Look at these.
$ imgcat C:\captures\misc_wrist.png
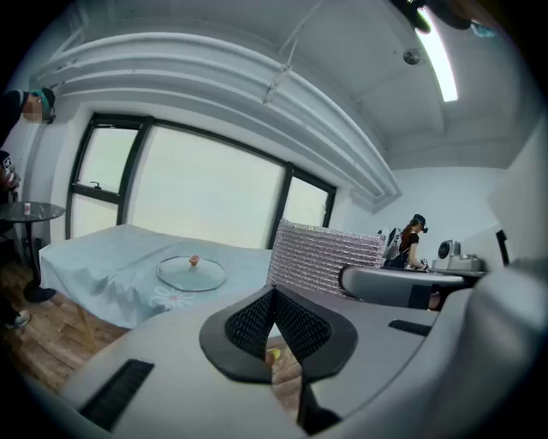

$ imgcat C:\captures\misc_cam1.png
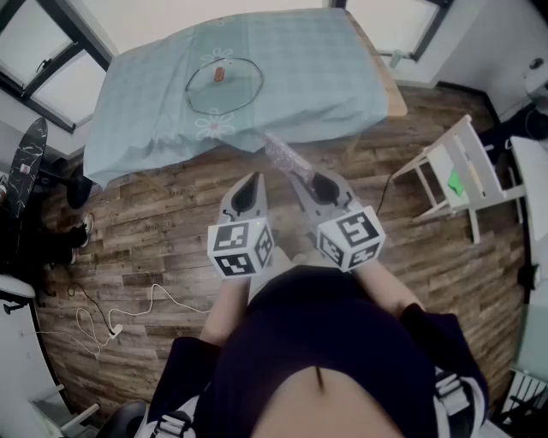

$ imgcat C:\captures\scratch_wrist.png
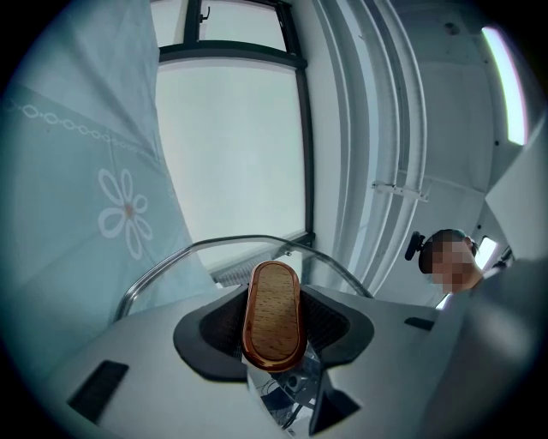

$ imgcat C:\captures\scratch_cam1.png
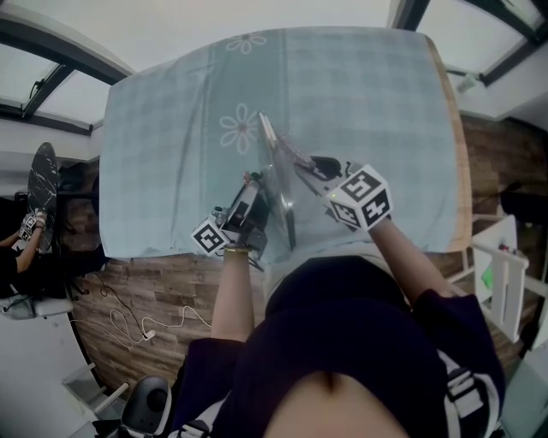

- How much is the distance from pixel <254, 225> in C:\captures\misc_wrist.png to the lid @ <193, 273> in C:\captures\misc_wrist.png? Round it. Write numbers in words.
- One hundred six centimetres
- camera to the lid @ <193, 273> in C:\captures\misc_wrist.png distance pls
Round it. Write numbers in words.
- Fifty centimetres
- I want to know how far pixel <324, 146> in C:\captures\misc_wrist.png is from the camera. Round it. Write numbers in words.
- One hundred thirty-five centimetres
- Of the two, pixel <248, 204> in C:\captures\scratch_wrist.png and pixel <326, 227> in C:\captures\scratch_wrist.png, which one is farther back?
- Pixel <326, 227> in C:\captures\scratch_wrist.png
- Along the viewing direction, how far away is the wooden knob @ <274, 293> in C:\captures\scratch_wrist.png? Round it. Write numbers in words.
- Nine centimetres
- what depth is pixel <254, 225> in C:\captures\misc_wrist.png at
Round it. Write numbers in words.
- One hundred fifty-three centimetres
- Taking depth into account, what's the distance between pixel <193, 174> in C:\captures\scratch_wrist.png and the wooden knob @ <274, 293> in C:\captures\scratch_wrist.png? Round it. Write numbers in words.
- Ninety-one centimetres
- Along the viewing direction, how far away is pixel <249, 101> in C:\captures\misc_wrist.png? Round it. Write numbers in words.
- Ninety-two centimetres
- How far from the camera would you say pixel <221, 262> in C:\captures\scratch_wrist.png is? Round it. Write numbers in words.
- One hundred five centimetres
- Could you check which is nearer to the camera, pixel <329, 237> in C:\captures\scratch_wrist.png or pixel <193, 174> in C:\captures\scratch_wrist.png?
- Pixel <193, 174> in C:\captures\scratch_wrist.png
